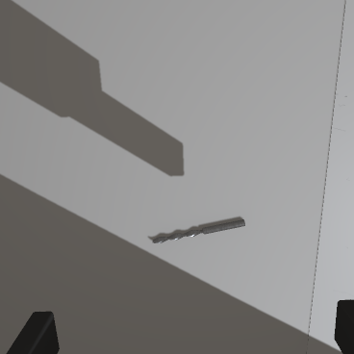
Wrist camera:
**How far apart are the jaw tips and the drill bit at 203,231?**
about 7.1 cm

